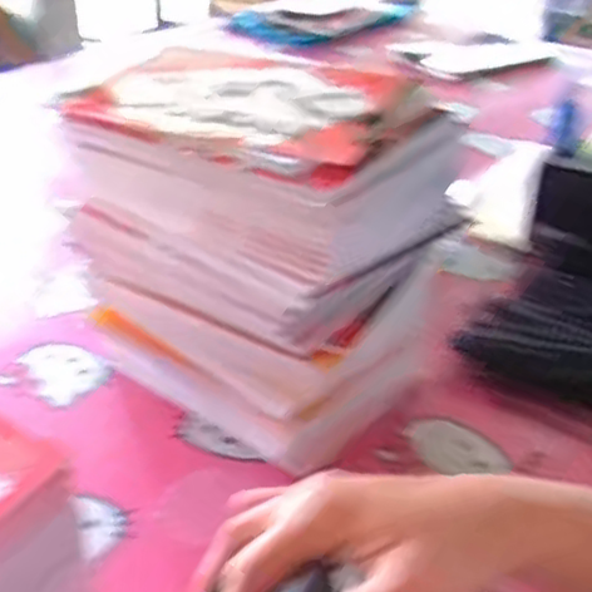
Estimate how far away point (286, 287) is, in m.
0.49
